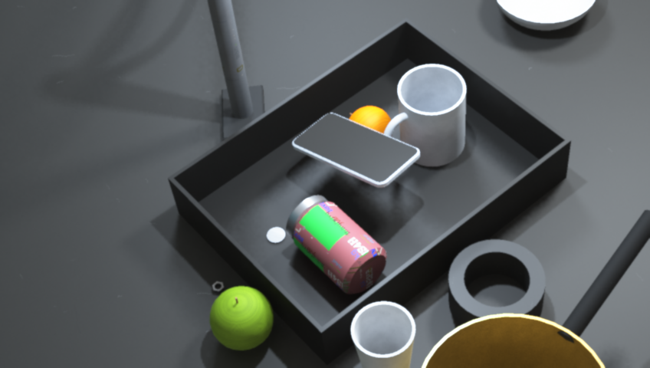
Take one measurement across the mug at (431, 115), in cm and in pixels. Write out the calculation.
Real span ≈ 9.1 cm
Opposite edges: (398, 105), (464, 125)
Apparent span = √((464 − 398)² + (125 − 105)²) = 69 px
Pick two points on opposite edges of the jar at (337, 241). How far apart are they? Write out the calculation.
Real span ≈ 6.7 cm
Opposite edges: (317, 264), (355, 223)
Apparent span = √((355 − 317)² + (264 − 223)²) = 56 px
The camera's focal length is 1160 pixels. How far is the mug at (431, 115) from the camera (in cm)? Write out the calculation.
Distance from the camera = focal length × real span ÷ apparent span = 1160 × 9.1 ÷ 69 = 153.0 cm
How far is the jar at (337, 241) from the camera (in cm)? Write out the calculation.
Distance from the camera = focal length × real span ÷ apparent span = 1160 × 6.7 ÷ 56 = 138.8 cm
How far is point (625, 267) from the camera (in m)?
1.241
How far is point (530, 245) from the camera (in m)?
1.421
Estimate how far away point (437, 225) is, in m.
1.448
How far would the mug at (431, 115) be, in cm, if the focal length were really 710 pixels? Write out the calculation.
Distance from the camera = focal length × real span ÷ apparent span = 710 × 9.1 ÷ 69 = 93.6 cm
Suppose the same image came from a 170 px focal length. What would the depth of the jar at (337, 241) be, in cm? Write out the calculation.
Distance from the camera = focal length × real span ÷ apparent span = 170 × 6.7 ÷ 56 = 20.3 cm
